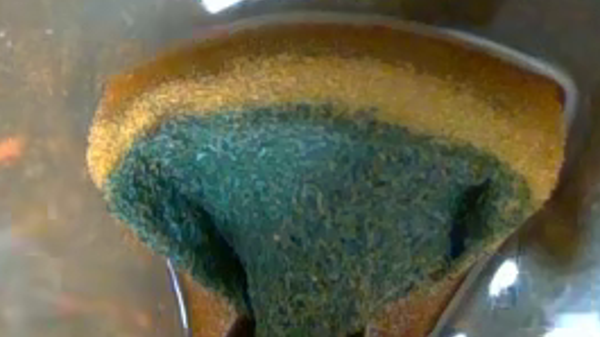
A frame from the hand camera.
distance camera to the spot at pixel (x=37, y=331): 4.5 inches
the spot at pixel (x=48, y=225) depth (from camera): 4.2 inches
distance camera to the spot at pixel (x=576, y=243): 3.7 inches
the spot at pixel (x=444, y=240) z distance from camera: 3.3 inches
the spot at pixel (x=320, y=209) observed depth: 3.2 inches
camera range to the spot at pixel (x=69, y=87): 3.9 inches
